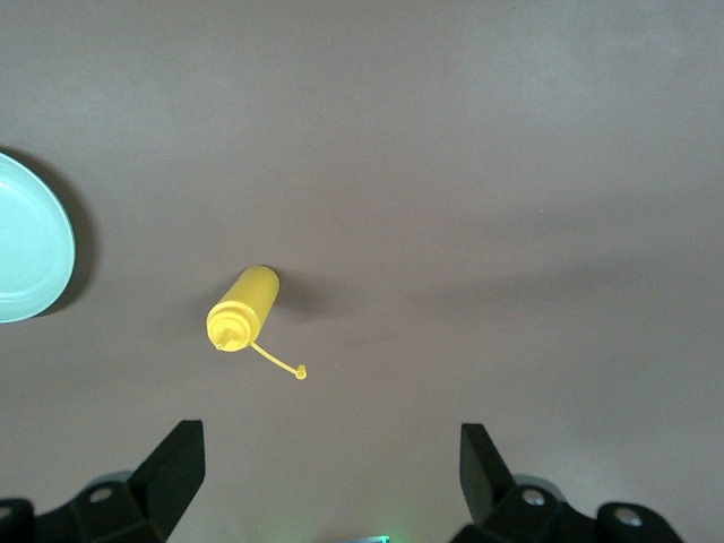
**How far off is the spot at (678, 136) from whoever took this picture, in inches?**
19.8in

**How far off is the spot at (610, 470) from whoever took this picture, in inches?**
24.9in

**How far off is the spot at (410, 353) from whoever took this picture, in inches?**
22.2in

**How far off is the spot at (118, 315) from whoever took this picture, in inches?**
20.9in

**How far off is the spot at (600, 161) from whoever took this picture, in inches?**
20.0in

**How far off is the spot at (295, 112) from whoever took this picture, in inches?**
18.7in

